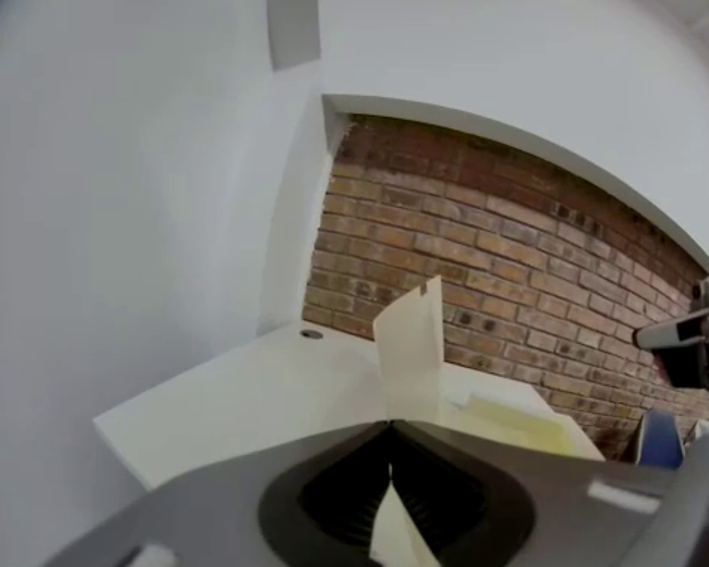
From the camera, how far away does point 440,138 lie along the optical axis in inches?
23.92

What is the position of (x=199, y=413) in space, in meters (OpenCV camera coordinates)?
(-0.234, 0.182, 0.267)

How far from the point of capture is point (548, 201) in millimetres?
532

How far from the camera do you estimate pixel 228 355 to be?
0.439m

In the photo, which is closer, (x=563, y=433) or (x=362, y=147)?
(x=563, y=433)

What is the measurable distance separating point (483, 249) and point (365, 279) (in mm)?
365

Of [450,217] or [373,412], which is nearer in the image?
[373,412]

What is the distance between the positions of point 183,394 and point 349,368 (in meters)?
0.338

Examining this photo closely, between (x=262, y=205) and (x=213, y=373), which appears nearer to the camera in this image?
(x=213, y=373)

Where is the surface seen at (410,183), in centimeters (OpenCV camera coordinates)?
(16.1, -30.3, 64.1)

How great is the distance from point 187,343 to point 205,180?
1.186 ft

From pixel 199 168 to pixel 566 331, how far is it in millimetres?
1077

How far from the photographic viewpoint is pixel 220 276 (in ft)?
1.699

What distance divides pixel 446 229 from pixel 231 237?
0.575 m

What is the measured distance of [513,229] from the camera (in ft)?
1.864

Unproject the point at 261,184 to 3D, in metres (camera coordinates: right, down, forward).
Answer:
(-0.231, -0.245, 0.530)

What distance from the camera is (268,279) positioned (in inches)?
22.69

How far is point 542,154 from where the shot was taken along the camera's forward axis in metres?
0.467

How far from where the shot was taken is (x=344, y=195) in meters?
0.692

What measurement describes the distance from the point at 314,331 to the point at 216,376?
1.119 ft

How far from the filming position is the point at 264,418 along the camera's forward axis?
29.5 cm
